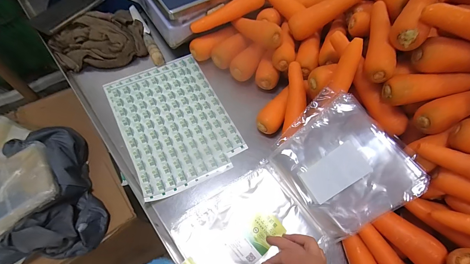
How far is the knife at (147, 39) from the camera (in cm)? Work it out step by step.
Opposite edges: (131, 5), (161, 66)
Actual size parallel to the image plane ≈ 16.6 cm
Apparent size = √((161 - 131)² + (66 - 5)²) = 68 px
Focal length ≈ 240 px
Depth = focal length · actual size / apparent size = 240 · 16.6 / 68 = 58.6 cm
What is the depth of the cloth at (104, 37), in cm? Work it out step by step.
Opposite edges: (47, 45), (143, 36)
Actual size parallel to the image plane ≈ 22.6 cm
Apparent size = √((143 - 47)² + (45 - 36)²) = 96 px
Depth = focal length · actual size / apparent size = 240 · 22.6 / 96 = 56.5 cm
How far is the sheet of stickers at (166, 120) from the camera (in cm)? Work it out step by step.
Opposite edges: (156, 66), (199, 182)
Actual size parallel to the image plane ≈ 26.6 cm
Apparent size = √((199 - 156)² + (182 - 66)²) = 124 px
Depth = focal length · actual size / apparent size = 240 · 26.6 / 124 = 51.5 cm
